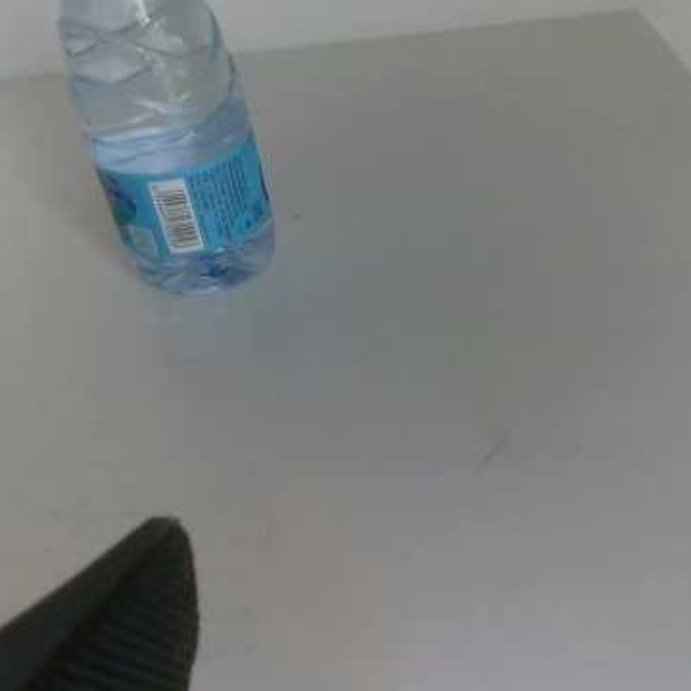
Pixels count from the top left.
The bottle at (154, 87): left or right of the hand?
left

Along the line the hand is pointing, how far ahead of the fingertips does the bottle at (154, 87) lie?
239 millimeters

